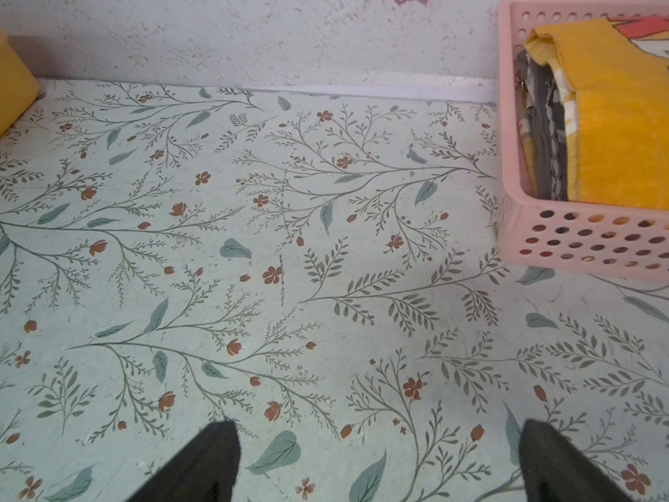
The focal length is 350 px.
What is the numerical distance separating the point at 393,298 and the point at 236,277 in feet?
0.45

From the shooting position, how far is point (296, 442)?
233 millimetres

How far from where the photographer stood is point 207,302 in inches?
11.86

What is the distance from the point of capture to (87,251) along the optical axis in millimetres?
354

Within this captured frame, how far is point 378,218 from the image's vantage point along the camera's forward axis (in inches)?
12.45

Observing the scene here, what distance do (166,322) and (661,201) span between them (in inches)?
14.05

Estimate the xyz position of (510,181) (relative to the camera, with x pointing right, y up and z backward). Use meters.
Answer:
(0.115, 0.042, -0.209)

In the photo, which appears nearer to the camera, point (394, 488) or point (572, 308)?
point (394, 488)

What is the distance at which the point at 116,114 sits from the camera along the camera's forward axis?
0.46m

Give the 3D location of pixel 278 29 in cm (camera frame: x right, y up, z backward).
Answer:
(-6.4, 24.7, -42.2)

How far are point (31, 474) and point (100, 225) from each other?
0.20 m

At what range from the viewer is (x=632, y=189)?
0.19m

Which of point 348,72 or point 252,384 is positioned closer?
point 252,384

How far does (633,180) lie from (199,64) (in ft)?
1.66

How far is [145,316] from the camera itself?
305 mm

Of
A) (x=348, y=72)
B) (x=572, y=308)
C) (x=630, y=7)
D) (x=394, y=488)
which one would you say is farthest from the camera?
(x=348, y=72)

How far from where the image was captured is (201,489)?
0.287ft

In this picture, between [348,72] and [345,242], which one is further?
[348,72]

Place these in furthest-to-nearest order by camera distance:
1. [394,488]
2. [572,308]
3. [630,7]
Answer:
[630,7]
[572,308]
[394,488]

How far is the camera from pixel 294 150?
0.38m

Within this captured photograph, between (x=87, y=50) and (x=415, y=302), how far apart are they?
55.4cm

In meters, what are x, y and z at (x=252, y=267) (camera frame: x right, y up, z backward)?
(-0.069, -0.013, -0.311)

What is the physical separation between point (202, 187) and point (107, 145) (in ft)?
0.49
